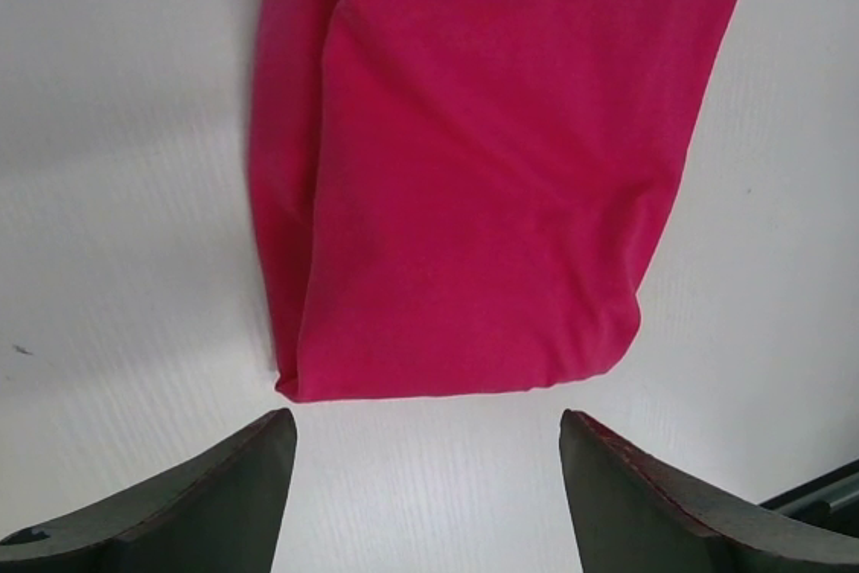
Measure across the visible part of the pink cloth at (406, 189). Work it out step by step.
Actual size ≈ 18.5 cm
Endpoints: (250, 189), (676, 189)
Size in pixels = 676 - 250 = 426 px
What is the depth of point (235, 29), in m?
0.226
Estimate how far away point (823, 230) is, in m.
0.387
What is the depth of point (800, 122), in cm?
34.7
